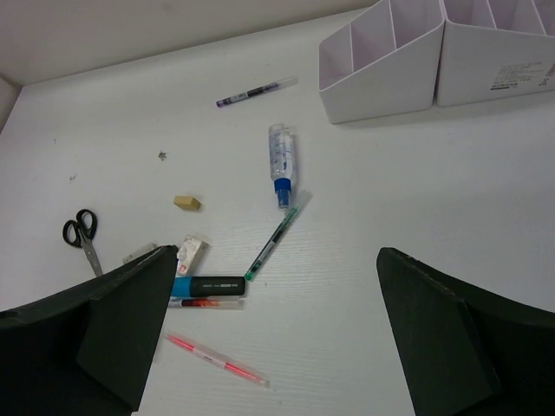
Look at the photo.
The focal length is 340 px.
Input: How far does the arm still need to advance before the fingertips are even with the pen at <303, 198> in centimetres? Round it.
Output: 23
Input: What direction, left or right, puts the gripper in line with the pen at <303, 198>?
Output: right
